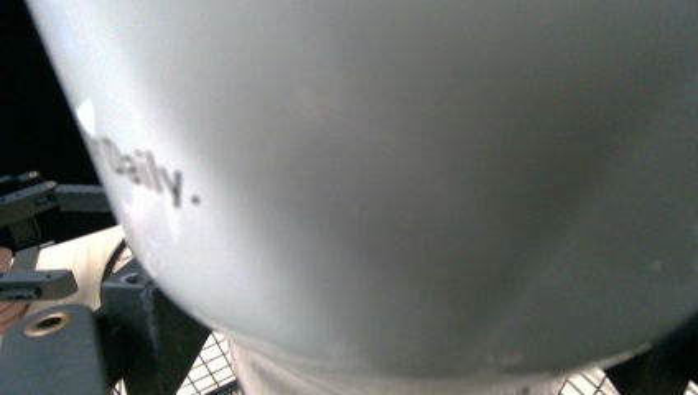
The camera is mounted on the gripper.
Depth estimate for the spot at column 66, row 229, please. Measure in meters. -> Approximately 0.420 metres.
Need depth of the spot at column 79, row 203 from the camera. Measure in meters. -> Approximately 0.313 metres.
Estimate how far from the lens the spot at column 61, row 260 is. Measure in meters. -> Approximately 0.393 metres.
Tell me the distance between the camera and the spot at column 65, row 221. Measure in meters. -> Approximately 0.415 metres.
Is the spot at column 111, row 244 nearer the camera than the spot at column 32, row 214, or is it the reverse? -> The spot at column 32, row 214.
The spot at column 111, row 244 and the spot at column 79, row 203: distance? Measure in meters. -> Approximately 0.114 metres.
distance from camera to the spot at column 83, row 198? Measure in meters. -> Approximately 0.312 metres.
